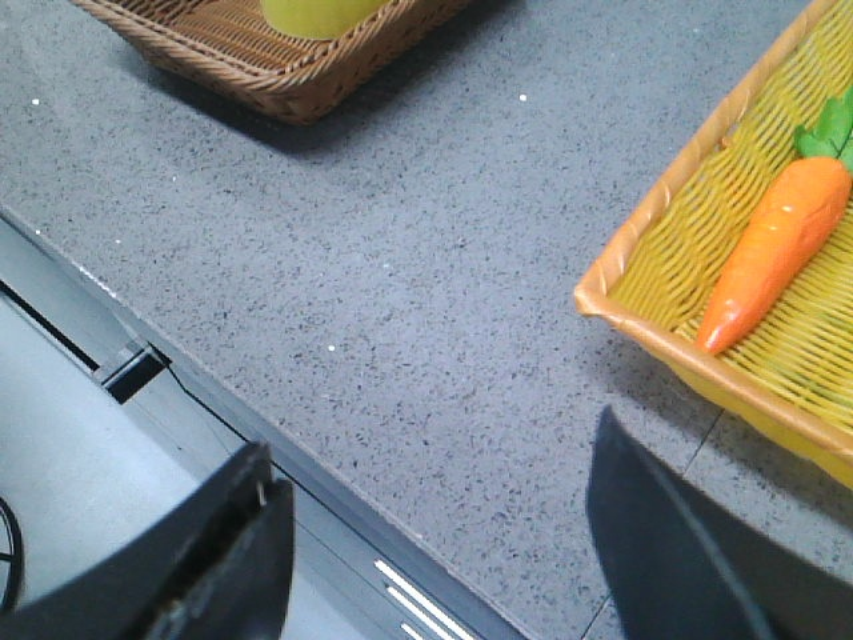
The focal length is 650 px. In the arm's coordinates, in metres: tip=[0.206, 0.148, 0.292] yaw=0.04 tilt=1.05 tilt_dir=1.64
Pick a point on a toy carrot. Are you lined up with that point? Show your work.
Toy carrot: at (801, 210)
Where the gripper would land if it went straight down: below the image
Error right in the image ~ 0.180 m
Error up in the image ~ 0.200 m
Image right, in the arm's axes = (cos(yaw), sin(yaw)) = (cos(0.04), sin(0.04)) = (0.999, 0.040)
Image up, in the arm's axes = (-sin(yaw), cos(yaw)) = (-0.040, 0.999)
Move = error right * image right + error up * image up = 0.180 * (0.999, 0.040) + 0.200 * (-0.040, 0.999) = (0.172, 0.207) m
Goal = tip + move = (0.206, 0.148) + (0.172, 0.207) = (0.378, 0.355) m
Distance to move = sqrt(0.172**2 + 0.207**2) = 0.269 m
Lined up (within 0.02 m)? 0.269 >= 0.02, so no
